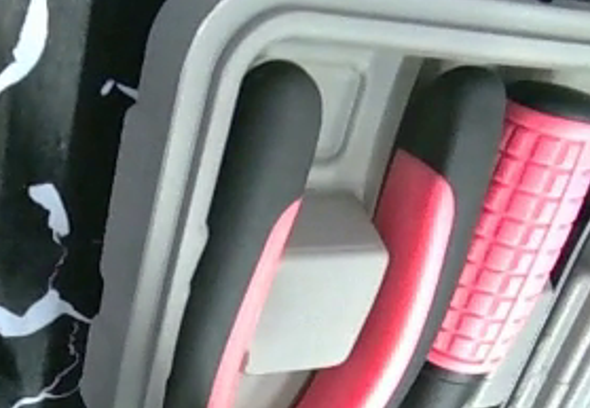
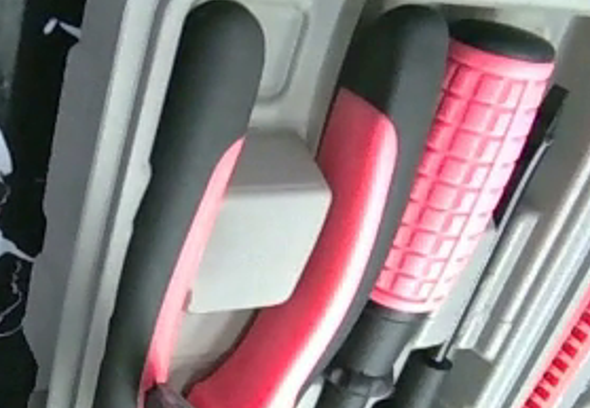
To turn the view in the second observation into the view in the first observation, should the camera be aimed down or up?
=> Up
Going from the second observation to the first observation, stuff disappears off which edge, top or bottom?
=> Bottom
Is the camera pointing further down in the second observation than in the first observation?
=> Yes
